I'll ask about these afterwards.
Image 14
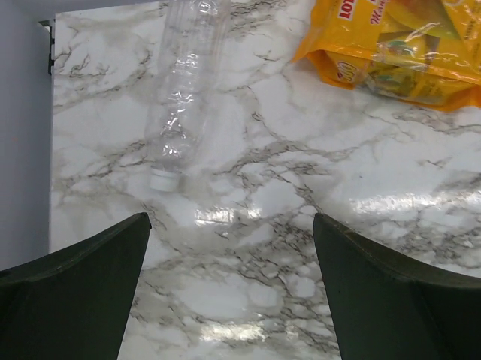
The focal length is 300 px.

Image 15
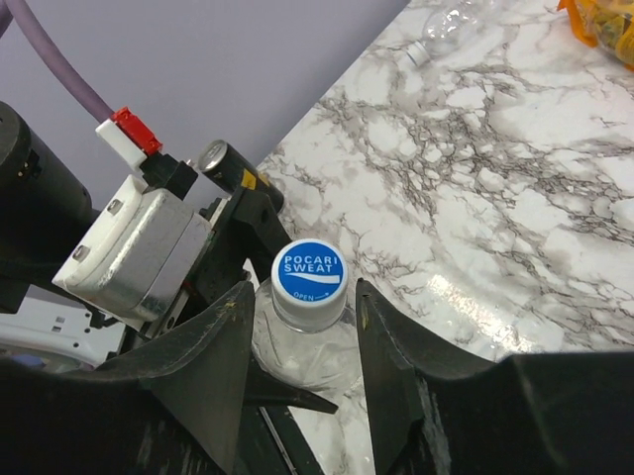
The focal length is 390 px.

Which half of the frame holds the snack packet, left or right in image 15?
right
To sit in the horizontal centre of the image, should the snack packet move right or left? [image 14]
left
